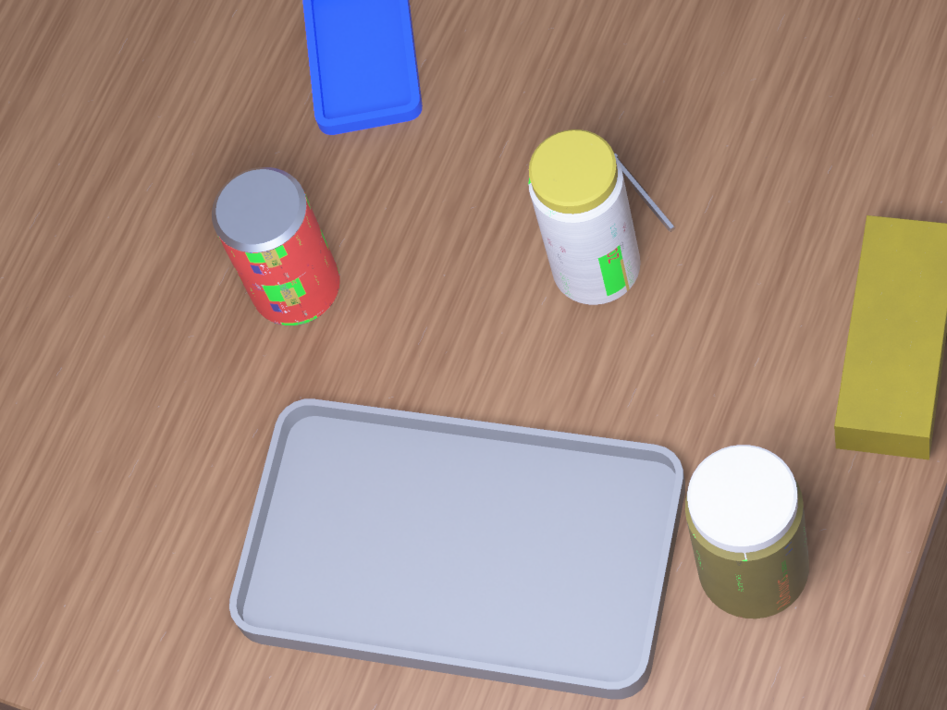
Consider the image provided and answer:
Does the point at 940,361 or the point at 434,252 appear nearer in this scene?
the point at 940,361

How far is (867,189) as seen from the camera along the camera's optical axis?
1.793 metres

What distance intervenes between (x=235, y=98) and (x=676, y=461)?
46.0 centimetres

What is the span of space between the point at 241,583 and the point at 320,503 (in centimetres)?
8.1

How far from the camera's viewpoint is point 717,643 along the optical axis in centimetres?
166.7

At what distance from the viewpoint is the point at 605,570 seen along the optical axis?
1.698 meters

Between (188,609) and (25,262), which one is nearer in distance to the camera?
(188,609)

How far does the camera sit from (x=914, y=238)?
5.668ft

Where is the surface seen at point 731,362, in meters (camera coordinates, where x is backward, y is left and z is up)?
(-1.752, -0.178, -0.005)

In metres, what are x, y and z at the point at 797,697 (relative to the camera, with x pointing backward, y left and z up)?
(-1.643, -0.210, -0.222)

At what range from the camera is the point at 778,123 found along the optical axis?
5.994 feet

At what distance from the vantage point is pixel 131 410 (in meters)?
1.809

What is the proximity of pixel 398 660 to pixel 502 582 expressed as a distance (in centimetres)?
8.8

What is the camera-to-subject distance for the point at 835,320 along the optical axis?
1.753 meters

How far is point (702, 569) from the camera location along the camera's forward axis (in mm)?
1628

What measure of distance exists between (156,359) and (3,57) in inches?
11.83

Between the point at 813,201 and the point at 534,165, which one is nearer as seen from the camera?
the point at 534,165
